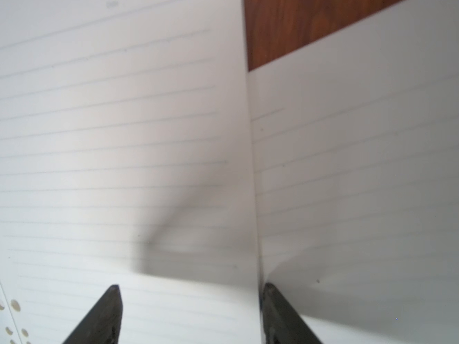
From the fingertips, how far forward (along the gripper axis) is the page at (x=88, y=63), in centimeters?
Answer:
3.2 cm more.
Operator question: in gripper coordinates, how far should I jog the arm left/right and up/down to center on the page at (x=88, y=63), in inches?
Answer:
It's 1.7 in to the left and 3.2 in up.
